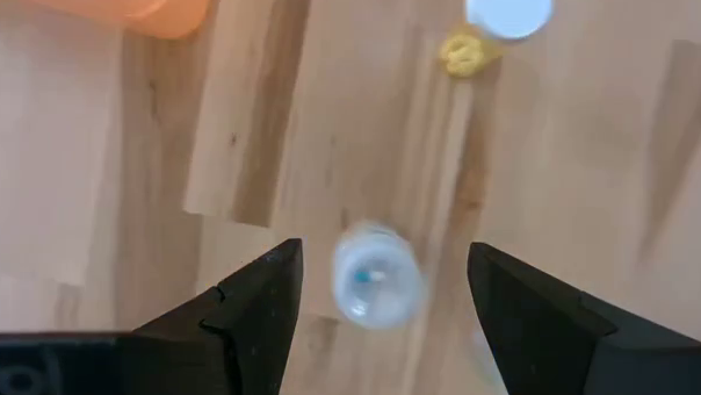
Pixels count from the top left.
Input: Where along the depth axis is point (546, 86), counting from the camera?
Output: The camera is 19 centimeters from point (546, 86).
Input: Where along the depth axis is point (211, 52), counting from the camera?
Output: The camera is 19 centimeters from point (211, 52).
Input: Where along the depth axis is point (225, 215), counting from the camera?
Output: The camera is 19 centimeters from point (225, 215).
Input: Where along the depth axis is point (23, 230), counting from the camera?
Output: The camera is 19 centimeters from point (23, 230).
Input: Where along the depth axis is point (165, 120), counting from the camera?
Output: The camera is 19 centimeters from point (165, 120).
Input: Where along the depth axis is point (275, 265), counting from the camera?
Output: The camera is 9 centimeters from point (275, 265).
